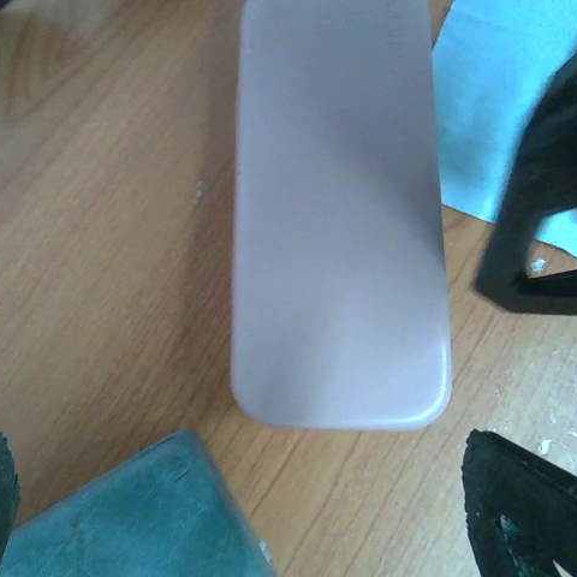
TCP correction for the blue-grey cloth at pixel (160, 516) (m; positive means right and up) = [-0.022, -0.045]
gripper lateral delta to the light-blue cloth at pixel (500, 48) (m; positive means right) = +0.112
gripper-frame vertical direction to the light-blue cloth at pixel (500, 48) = up
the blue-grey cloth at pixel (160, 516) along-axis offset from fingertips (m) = 0.024
